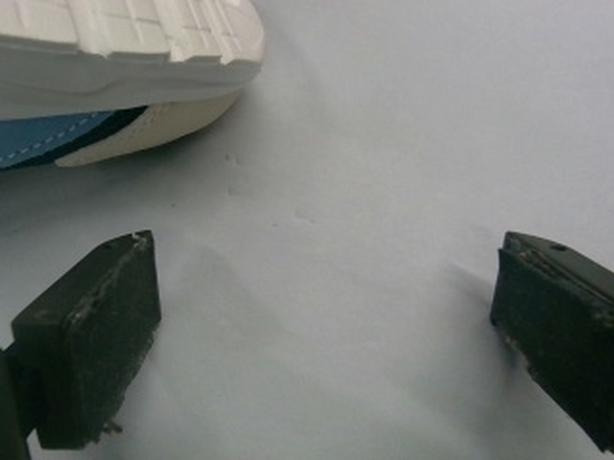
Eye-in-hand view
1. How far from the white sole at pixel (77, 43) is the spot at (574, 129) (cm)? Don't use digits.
fourteen centimetres
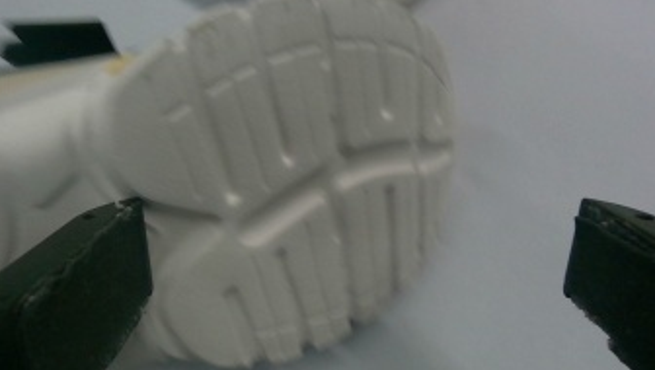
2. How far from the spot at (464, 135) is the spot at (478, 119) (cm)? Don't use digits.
one centimetre
